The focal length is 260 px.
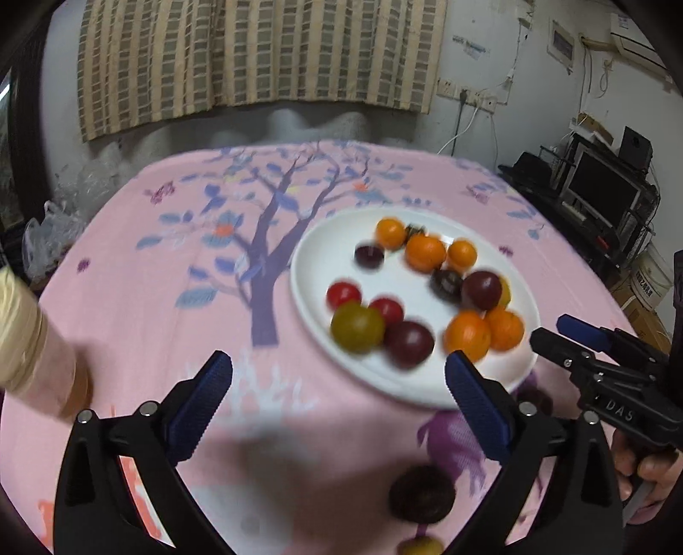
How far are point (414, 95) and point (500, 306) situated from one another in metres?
0.890

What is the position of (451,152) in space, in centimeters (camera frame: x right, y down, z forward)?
(52.2, -59.2, 103.0)

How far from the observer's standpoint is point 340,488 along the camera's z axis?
5.15 inches

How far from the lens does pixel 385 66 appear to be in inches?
25.15

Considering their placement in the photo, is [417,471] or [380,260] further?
[380,260]

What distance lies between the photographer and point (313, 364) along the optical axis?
0.194m

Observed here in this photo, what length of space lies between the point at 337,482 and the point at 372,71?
977 mm

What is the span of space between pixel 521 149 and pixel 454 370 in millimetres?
1513

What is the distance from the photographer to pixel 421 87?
0.725 m

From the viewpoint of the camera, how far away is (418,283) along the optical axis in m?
0.267

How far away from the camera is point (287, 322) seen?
0.719 feet

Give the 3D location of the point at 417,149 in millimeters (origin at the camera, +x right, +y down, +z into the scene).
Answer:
(349, -579, 1021)

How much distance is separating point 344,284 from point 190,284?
157 mm

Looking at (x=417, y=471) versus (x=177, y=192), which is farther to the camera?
(x=177, y=192)

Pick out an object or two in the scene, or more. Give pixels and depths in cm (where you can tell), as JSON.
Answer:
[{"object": "beige jar", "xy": [26, 337]}, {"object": "monitor", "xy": [602, 188]}, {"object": "dark wrinkled fruit", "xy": [423, 500], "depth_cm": 11.0}, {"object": "white plate", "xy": [318, 256], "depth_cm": 25.9}, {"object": "small orange", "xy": [391, 233], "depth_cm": 28.4}, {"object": "dark purple fruit", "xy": [483, 290], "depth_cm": 20.3}]

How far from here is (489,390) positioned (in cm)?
7.5

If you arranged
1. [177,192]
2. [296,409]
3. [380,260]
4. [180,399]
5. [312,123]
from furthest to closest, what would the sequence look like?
[312,123] → [177,192] → [380,260] → [296,409] → [180,399]

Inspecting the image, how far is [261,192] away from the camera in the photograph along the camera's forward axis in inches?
14.86
